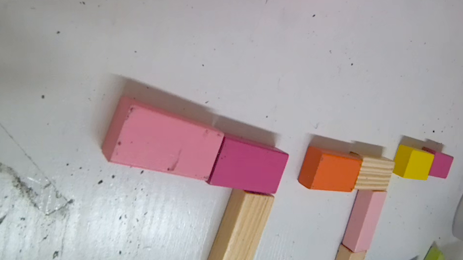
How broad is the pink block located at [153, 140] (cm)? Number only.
2.8
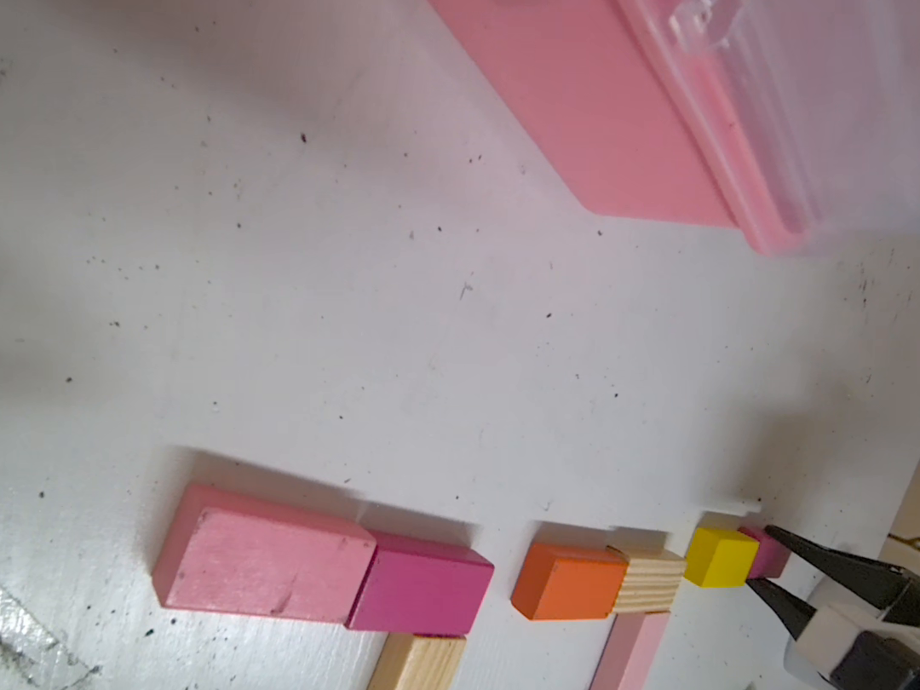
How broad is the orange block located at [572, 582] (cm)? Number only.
3.3
